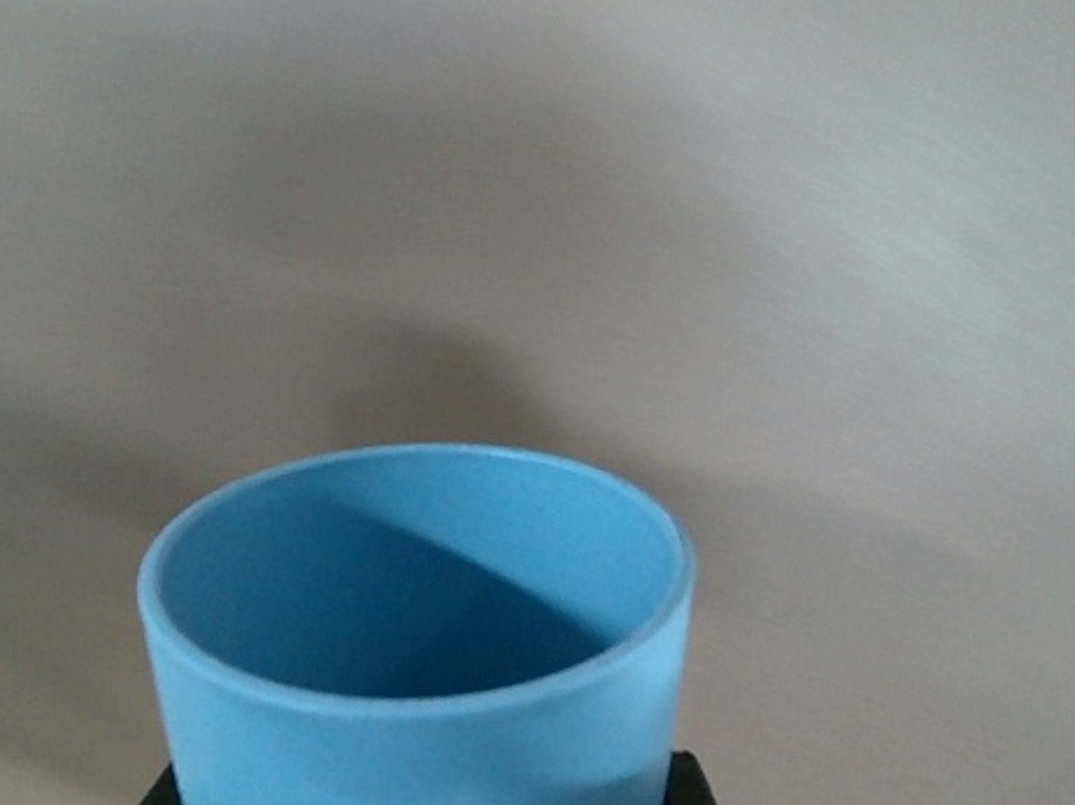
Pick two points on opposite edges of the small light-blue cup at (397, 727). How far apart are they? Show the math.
Physical size ≈ 6.6 cm
Opposite edges: (166, 727), (673, 727)
Size in pixels = 673 − 166 = 507 px
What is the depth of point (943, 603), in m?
0.23
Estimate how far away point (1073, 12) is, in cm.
18.3
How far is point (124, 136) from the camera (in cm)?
22.2
